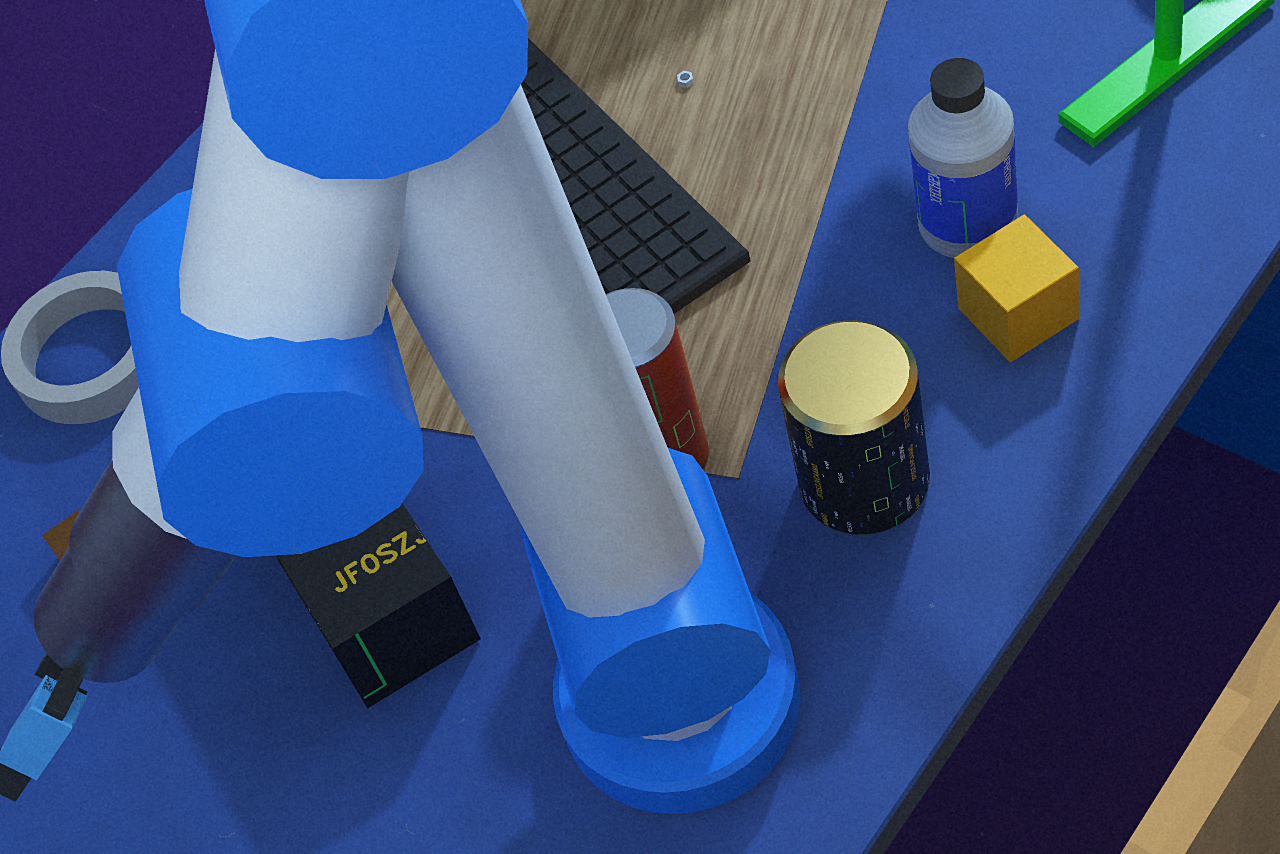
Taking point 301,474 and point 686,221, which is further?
point 686,221

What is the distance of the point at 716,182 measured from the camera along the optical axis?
141.9 cm

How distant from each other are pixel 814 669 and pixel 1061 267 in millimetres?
271

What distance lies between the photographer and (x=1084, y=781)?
201.7 centimetres

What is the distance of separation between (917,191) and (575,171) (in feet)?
0.74

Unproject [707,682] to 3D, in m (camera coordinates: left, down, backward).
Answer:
(-0.033, 0.124, -1.097)

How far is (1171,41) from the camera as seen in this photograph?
138.1 cm

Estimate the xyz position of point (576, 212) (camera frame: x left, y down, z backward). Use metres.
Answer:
(0.040, -0.134, -1.403)

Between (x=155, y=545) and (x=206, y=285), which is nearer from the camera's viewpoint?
(x=206, y=285)

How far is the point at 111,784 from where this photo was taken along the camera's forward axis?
1.25 meters

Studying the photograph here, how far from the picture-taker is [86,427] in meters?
1.40

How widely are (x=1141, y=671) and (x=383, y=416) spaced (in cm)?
138.9

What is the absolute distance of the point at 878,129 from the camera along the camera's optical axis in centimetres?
142.2

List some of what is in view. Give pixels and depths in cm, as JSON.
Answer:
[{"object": "block", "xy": [1017, 287], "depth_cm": 127.5}, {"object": "bottle", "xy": [962, 159], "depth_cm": 128.1}]

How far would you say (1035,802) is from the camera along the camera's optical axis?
201.4 cm

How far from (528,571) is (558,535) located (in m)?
0.29

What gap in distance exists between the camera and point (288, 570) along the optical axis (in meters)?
1.22

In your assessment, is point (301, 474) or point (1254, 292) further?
point (1254, 292)
